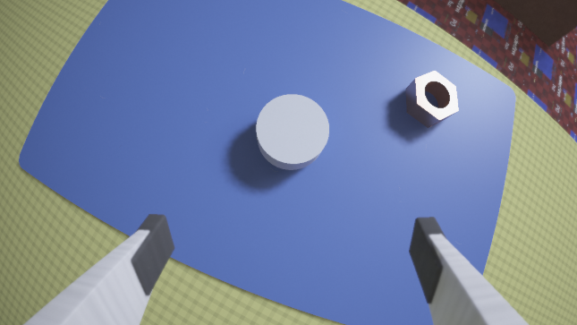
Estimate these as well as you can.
Operator: How far forward of the tool tip is the cylinder, along the tool axis (cm)? Return JSON.
Robot: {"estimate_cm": 11.5}
Operator: How far forward of the tool tip is the nut, along the tool axis (cm)? Return JSON.
Robot: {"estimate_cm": 16.8}
Operator: How far forward of the tool tip is the point at (188, 221), along the tool axis (cm)? Return JSON.
Robot: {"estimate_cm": 8.8}
Operator: How far forward of the tool tip is the point at (21, 3), along the tool axis (cm)? Return JSON.
Robot: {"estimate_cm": 19.3}
Operator: How far forward of the tool tip is the point at (329, 149), along the tool axis (cm)? Return JSON.
Robot: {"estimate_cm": 13.3}
